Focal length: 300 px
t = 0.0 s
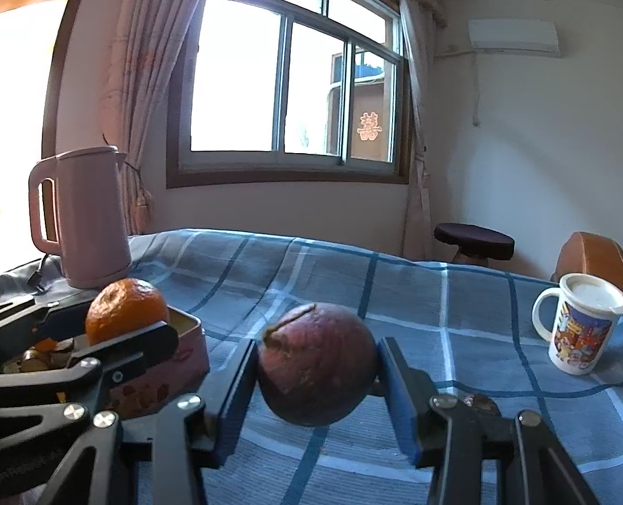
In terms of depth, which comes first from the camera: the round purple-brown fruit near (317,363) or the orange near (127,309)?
The round purple-brown fruit
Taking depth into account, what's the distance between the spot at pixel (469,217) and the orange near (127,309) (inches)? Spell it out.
One hundred three inches
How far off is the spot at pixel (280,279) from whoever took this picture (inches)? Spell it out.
Sixteen inches
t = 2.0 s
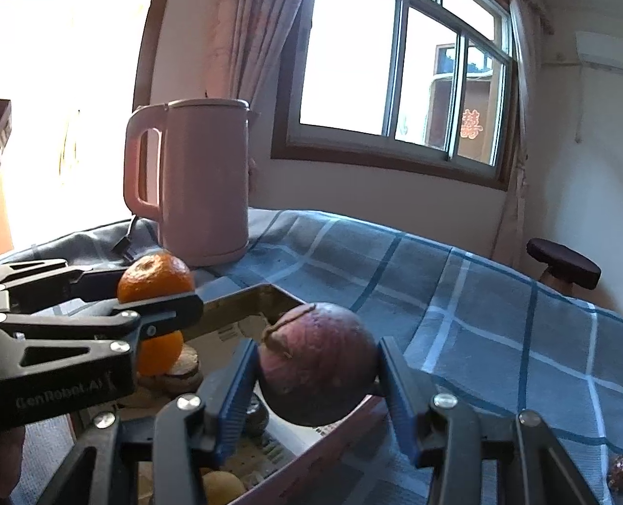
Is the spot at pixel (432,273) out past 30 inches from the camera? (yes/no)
No
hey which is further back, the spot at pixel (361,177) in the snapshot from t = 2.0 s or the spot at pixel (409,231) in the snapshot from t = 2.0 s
The spot at pixel (409,231) in the snapshot from t = 2.0 s
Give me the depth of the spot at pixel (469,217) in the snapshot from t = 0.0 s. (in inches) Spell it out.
Ninety inches
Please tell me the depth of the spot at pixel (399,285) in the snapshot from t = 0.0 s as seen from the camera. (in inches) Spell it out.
Fifteen inches
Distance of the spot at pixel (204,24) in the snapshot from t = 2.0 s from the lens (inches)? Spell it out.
Thirty-two inches
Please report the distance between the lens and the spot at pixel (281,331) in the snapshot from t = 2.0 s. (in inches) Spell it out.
Four inches
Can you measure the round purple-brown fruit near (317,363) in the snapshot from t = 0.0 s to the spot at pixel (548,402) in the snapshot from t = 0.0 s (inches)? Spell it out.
Eleven inches
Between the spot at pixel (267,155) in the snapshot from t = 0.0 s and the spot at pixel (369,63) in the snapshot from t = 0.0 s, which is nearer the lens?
The spot at pixel (267,155) in the snapshot from t = 0.0 s
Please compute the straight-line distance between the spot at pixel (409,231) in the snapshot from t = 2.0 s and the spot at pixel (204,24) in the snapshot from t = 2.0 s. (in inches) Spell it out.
Fifty-seven inches
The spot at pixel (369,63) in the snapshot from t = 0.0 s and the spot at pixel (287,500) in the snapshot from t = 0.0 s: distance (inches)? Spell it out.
Ninety-six inches
